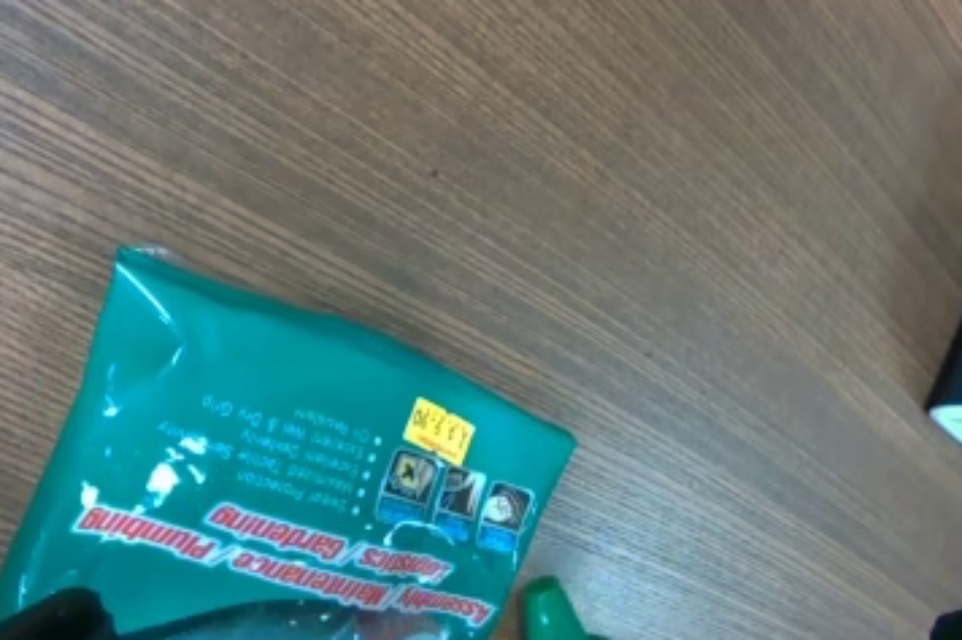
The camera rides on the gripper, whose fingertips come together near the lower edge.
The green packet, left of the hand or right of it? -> Confirmed: left.
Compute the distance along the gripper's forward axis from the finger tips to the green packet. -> Looks like 10.6cm.
